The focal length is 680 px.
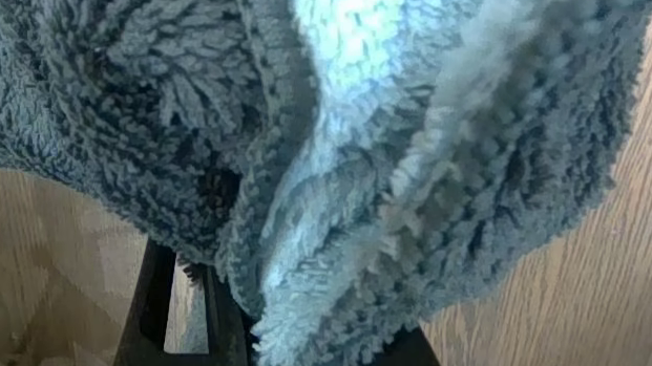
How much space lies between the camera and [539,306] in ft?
1.816

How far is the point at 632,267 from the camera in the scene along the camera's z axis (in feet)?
1.832

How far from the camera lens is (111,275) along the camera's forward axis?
0.490m

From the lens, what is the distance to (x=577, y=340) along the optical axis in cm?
57.8

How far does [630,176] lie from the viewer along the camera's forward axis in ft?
1.700

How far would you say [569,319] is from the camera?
56.7 centimetres

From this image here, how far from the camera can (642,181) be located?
20.58 inches
